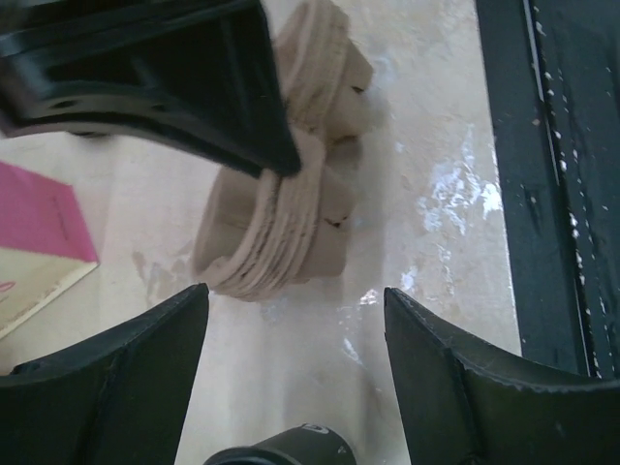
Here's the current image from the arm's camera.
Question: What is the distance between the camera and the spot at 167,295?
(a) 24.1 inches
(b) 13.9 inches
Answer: b

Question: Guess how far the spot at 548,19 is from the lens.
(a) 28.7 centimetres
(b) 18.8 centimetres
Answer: a

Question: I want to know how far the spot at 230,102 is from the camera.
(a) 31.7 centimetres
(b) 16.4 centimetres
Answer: b

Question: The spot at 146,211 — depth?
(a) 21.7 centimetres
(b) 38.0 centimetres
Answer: b

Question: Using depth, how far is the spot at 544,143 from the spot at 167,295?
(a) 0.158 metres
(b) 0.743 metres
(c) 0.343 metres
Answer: c

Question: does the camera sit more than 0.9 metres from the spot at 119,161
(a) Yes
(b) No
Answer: b

